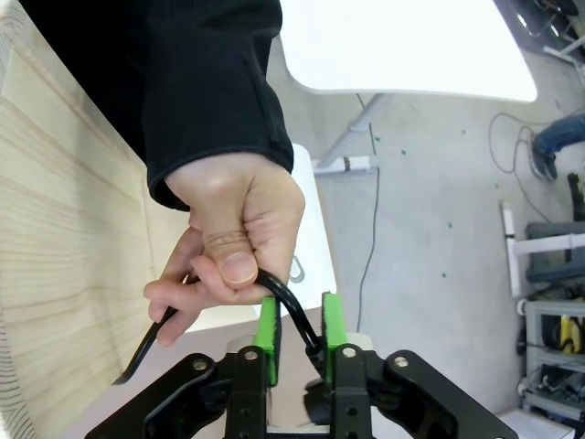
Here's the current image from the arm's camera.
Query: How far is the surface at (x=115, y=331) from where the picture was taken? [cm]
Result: 21.1 cm
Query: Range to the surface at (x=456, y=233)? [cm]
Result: 148.9 cm
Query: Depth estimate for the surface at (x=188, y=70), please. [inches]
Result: 6.6 in
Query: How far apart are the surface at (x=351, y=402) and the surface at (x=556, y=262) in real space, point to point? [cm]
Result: 207.8 cm
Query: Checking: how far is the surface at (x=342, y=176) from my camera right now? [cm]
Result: 141.7 cm
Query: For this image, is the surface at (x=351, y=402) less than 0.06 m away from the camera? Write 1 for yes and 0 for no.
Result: 0
